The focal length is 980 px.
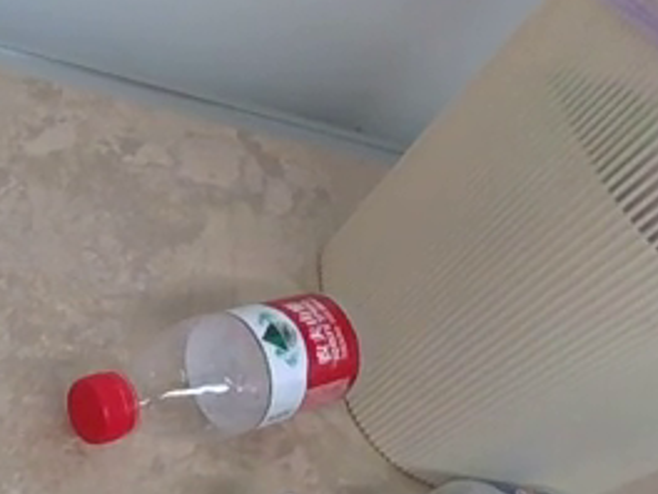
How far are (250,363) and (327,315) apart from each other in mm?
58

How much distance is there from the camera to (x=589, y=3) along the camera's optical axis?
0.527 metres

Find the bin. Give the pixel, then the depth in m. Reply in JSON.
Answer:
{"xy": [646, 260], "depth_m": 0.481}

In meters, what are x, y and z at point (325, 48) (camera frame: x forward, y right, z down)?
(0.833, -0.006, -0.161)

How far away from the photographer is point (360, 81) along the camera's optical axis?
881mm

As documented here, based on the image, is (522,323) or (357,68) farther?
(357,68)

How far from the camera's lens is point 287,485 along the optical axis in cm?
51.5

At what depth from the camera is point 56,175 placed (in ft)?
1.814

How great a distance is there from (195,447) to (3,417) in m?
0.108

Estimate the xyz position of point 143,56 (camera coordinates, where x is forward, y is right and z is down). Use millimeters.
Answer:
(761, -145, -148)

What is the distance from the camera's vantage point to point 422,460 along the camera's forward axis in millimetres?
580

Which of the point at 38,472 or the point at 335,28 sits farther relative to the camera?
the point at 335,28

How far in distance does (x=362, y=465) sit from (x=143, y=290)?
16.2 centimetres

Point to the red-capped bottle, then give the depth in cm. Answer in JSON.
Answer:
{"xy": [223, 368], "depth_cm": 47.4}

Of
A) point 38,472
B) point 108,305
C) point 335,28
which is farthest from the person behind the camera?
point 335,28

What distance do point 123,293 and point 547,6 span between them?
0.272 m

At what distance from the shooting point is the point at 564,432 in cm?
55.1

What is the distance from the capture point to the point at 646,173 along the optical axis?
47.5 cm

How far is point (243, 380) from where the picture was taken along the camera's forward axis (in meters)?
0.469
